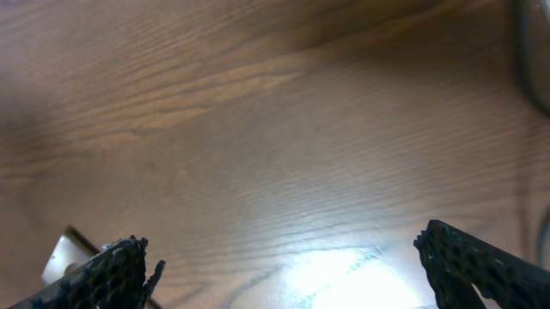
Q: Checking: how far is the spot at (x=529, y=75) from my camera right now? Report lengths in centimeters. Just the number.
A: 23.0
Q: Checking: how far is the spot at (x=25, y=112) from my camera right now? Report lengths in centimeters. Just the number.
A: 36.3
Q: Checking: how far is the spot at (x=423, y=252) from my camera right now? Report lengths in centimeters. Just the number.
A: 8.8
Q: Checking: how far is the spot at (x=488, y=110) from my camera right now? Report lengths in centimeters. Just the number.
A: 23.8
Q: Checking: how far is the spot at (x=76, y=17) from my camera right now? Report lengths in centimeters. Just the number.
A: 34.0
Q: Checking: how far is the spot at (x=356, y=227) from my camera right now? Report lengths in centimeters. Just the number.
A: 26.6
